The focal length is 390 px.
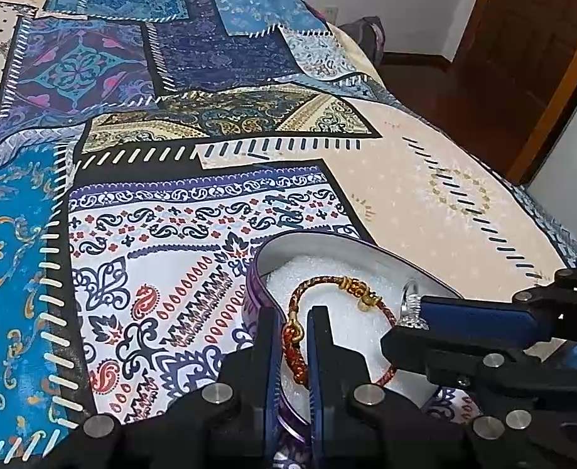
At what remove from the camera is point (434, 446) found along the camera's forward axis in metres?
0.062

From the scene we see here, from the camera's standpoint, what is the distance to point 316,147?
27.6cm

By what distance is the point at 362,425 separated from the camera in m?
0.072

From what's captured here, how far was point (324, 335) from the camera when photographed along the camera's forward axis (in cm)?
10.3

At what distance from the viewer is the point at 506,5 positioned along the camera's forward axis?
1.431m

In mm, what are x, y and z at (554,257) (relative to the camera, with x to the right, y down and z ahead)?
(208, 19, 250)

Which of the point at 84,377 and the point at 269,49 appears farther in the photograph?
the point at 269,49

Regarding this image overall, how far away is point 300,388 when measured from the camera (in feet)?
0.392

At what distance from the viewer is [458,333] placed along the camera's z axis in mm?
137

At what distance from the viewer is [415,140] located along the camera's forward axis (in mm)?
321

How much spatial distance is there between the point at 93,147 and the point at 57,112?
171mm

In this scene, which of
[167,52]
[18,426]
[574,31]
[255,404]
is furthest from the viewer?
[574,31]

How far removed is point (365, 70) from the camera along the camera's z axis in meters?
0.592

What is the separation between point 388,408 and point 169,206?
6.63 inches

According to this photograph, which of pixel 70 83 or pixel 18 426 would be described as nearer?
pixel 18 426

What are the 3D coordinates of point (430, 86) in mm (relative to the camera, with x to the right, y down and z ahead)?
(743, -774, 1822)

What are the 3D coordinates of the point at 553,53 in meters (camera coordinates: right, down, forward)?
(1.185, -0.801, 1.285)

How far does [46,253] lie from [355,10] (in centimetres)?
174.6

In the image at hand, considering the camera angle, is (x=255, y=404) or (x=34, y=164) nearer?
(x=255, y=404)

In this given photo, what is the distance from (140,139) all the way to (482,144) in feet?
5.555

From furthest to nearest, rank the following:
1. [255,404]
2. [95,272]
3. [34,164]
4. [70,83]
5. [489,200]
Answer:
[70,83], [489,200], [34,164], [95,272], [255,404]

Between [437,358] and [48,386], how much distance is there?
6.13 inches

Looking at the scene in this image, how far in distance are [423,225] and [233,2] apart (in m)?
0.535
